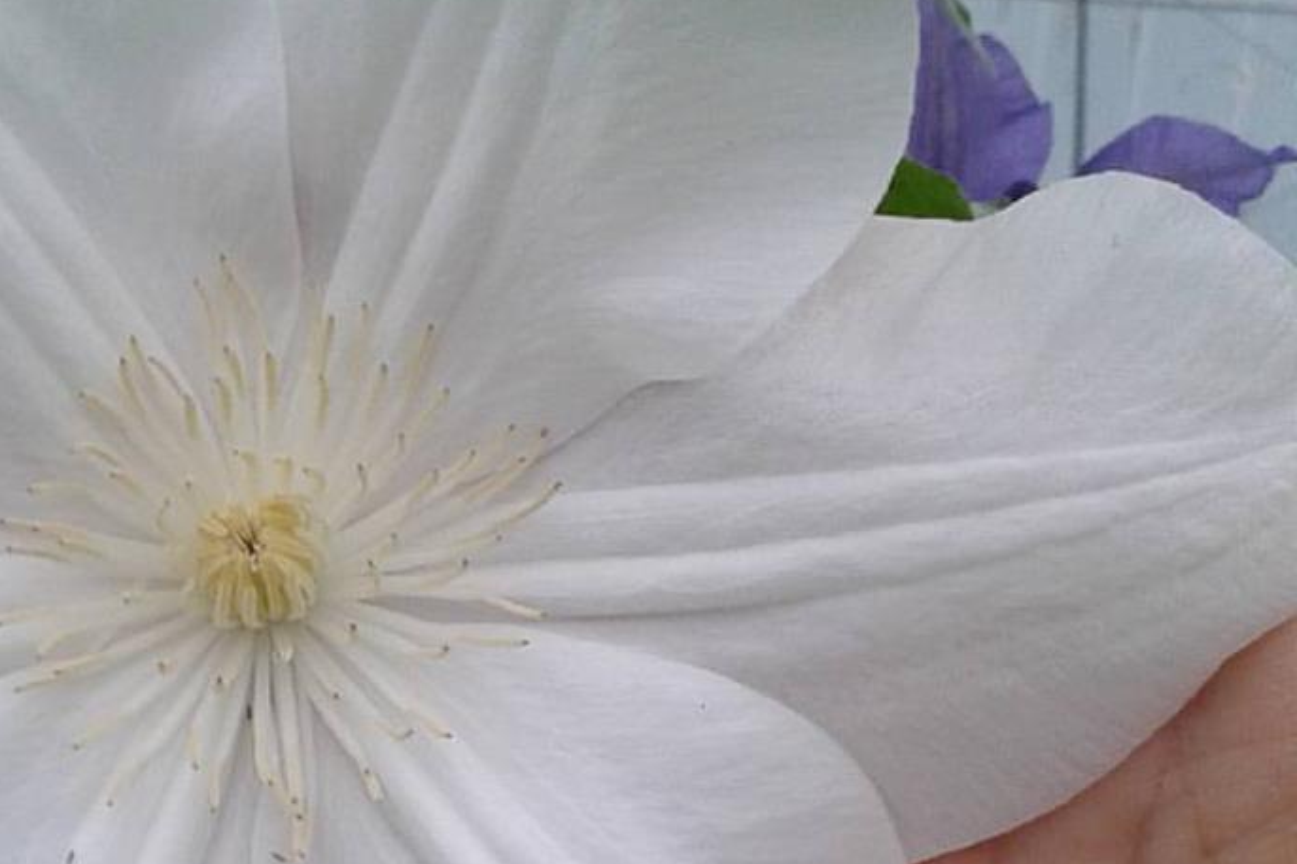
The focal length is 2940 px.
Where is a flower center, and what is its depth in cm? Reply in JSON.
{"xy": [273, 554], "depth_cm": 28.0}
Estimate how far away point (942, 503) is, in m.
0.27
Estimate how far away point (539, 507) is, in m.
0.27
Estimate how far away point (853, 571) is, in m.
0.27
